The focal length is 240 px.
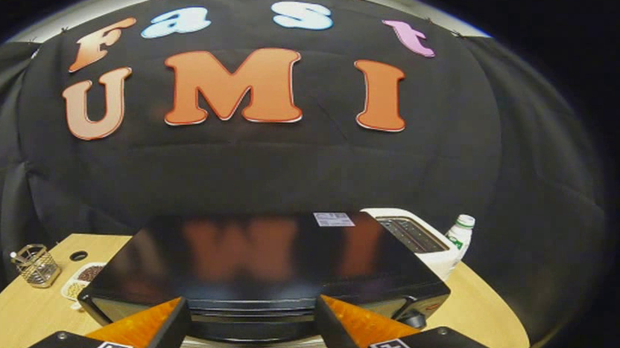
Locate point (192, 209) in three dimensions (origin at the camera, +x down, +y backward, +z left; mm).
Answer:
(123, -710, 375)

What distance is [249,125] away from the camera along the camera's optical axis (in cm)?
68.2

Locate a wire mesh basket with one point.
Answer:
(35, 265)

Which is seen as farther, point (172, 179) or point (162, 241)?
point (172, 179)

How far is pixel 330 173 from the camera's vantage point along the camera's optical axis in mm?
764

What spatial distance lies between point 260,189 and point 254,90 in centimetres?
34.5

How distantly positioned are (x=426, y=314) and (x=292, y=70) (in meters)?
0.700

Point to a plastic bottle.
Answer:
[460,233]

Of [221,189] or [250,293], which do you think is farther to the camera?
[221,189]

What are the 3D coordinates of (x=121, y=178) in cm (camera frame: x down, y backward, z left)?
(-1.6, -64.6, 62.6)

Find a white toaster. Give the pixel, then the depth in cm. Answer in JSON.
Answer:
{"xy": [419, 237], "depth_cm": 42.0}

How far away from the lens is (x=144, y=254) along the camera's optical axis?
0.201m

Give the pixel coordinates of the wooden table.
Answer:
[15, 314]

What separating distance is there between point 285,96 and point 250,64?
14.8cm

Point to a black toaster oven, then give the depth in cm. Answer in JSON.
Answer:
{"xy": [261, 258], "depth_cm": 22.4}

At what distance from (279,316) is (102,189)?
86.6 cm

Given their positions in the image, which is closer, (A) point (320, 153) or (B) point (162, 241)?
(B) point (162, 241)

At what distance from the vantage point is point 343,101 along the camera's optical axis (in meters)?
0.706

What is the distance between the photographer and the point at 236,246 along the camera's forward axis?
0.800 ft

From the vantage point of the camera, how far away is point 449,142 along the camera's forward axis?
0.794m

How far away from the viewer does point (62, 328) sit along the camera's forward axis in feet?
0.515

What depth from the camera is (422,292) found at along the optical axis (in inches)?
7.23
